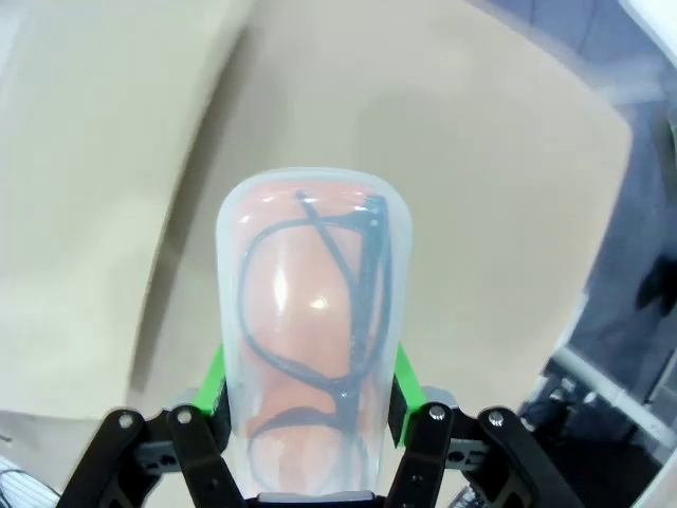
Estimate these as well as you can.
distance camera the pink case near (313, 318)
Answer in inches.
4.6 inches

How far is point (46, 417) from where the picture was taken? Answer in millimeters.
283 millimeters

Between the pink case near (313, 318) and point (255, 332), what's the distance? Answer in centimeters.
1.9 centimeters

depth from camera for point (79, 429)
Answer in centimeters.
28.9 centimeters

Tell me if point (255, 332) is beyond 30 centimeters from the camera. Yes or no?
no

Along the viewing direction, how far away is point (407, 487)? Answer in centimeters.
7.3 centimeters

